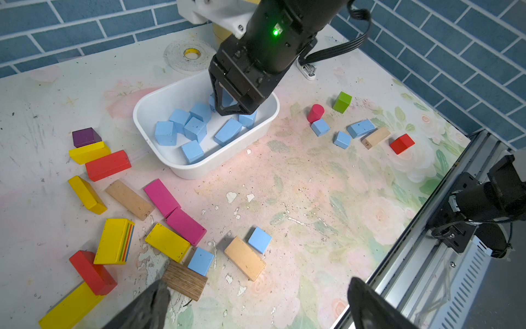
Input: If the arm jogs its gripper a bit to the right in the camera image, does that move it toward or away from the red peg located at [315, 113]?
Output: Toward
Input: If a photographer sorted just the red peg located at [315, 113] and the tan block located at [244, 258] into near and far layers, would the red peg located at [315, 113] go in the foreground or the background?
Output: The background
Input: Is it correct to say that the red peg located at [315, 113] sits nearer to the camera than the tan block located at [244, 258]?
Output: No
